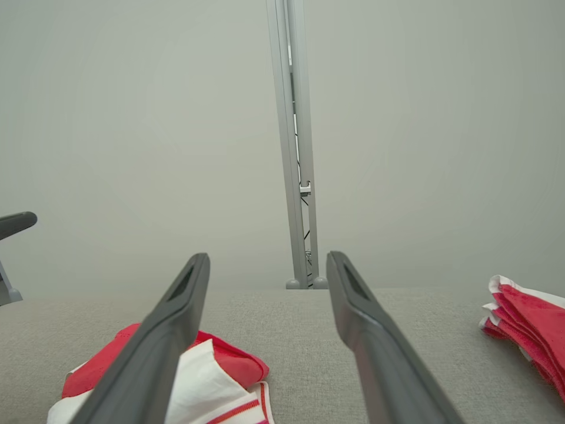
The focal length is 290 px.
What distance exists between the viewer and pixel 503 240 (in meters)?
0.686

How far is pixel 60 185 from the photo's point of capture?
77.2cm

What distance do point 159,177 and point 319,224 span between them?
1.401ft

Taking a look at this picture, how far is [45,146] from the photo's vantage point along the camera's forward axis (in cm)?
74.6

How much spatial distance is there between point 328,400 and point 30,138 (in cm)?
95.2

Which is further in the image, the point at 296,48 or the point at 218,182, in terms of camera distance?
the point at 218,182

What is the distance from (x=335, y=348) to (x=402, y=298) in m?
0.158

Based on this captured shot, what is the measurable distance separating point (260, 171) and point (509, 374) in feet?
1.882

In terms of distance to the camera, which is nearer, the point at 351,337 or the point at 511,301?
the point at 351,337

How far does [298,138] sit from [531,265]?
0.621 m

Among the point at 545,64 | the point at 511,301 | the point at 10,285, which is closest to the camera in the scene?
the point at 511,301

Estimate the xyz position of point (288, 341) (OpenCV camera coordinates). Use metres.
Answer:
(0.006, 0.153, 0.334)

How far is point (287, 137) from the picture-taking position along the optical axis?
68.6 cm

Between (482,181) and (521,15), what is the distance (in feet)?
1.037

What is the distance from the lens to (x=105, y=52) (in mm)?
672

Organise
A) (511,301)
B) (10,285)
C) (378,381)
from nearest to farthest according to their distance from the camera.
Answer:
(378,381), (511,301), (10,285)

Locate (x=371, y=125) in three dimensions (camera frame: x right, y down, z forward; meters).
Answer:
(0.192, -0.187, 0.663)

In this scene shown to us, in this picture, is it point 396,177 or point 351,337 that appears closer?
point 351,337

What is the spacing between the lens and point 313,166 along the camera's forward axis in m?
0.701

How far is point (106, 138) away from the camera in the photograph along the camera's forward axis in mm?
725

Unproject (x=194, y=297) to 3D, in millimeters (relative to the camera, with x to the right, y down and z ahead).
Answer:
(-26, 25, 82)

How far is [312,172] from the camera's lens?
2.312 ft

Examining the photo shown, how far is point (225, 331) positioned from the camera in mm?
362
